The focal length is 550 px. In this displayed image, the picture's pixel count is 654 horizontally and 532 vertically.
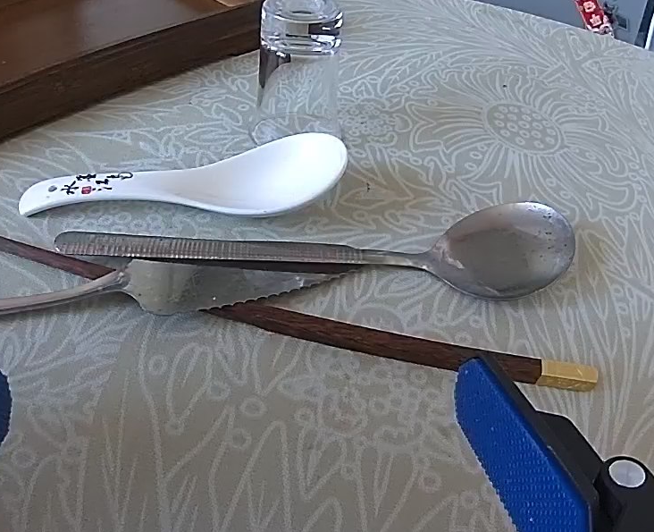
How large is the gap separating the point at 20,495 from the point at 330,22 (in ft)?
0.666

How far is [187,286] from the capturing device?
0.182 metres

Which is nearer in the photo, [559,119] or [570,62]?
[559,119]

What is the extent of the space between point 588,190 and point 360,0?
23.9 centimetres

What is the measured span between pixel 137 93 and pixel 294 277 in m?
0.150

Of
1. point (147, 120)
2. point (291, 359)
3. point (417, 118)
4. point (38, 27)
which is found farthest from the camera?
point (38, 27)

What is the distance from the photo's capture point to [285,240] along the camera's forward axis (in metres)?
0.208

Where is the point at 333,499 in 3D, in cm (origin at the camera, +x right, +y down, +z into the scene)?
(0.4, 6.5, 14.4)

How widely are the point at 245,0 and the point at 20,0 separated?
178mm

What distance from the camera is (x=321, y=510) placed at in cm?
14.1

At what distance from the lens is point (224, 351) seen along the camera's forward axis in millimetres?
172

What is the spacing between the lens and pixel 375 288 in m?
0.197

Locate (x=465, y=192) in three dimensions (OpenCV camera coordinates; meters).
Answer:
(0.063, -0.031, 0.238)

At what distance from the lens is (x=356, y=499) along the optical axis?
144 mm

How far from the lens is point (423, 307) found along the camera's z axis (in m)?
0.193

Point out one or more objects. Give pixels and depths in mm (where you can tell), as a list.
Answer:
- metal spoon (490,256): 191 mm
- serrated metal server (143,291): 178 mm
- upside-down clear glass (299,63)
- dark wooden chopstick (367,334): 175 mm
- white ceramic spoon (197,179): 212 mm

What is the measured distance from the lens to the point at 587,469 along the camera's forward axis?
0.077 m

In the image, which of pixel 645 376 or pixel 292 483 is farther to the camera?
pixel 645 376
